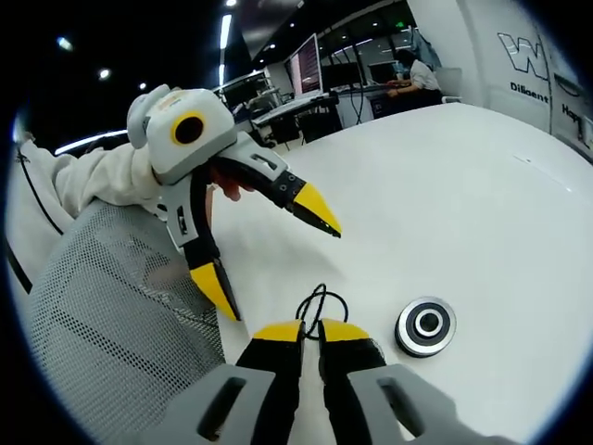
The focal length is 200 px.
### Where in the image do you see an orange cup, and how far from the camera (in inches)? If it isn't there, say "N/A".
N/A

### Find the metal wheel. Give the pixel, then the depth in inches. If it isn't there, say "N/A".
[426, 324], 4 inches

